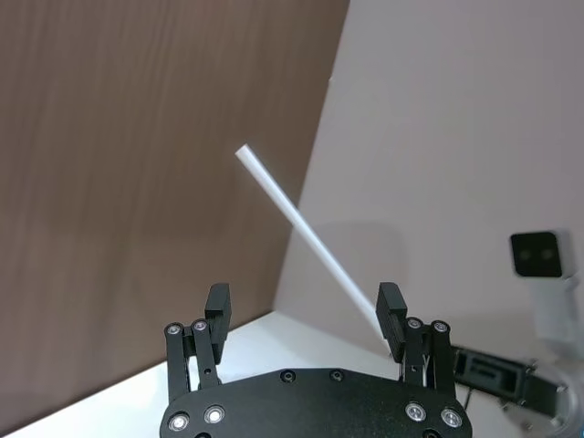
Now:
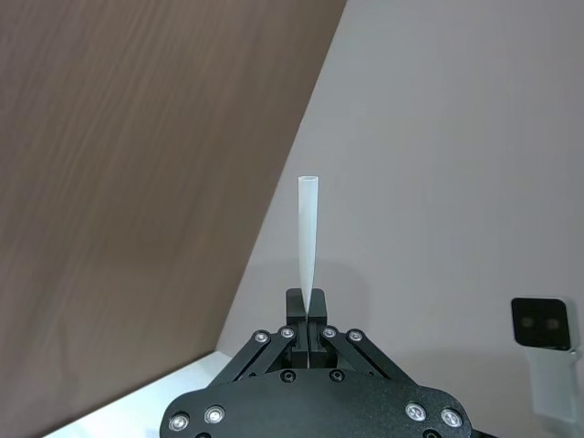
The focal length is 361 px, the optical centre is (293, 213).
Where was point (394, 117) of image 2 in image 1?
[452, 40]
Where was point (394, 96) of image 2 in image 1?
[450, 17]
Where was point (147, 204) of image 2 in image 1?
[228, 171]
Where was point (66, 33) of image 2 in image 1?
[137, 52]
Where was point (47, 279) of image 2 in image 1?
[165, 237]
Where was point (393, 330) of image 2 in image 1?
[474, 256]
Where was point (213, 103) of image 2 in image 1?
[268, 72]
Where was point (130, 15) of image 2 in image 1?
[179, 21]
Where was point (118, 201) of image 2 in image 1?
[204, 172]
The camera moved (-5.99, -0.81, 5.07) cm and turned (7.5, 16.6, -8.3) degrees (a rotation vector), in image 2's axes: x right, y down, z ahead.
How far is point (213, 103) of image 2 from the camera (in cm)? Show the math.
Same point in image 1: (268, 72)
Lens distortion: small
With the camera's turn undone = (268, 72) rotated by (-7.5, -16.6, 8.3) degrees = (180, 108)
Parallax in x = 180 - 213 = -33 px
Pixels from centre = 180 - 293 = -113 px
Depth = (focal length · move right - pixels from centre · move ahead) / parallax = (361 · (-5.99) - (-113) · 5.07) / (-33) = (-2162.39 - (-572.91)) / (-33) = -1589.48 / (-33) = 48.2 cm
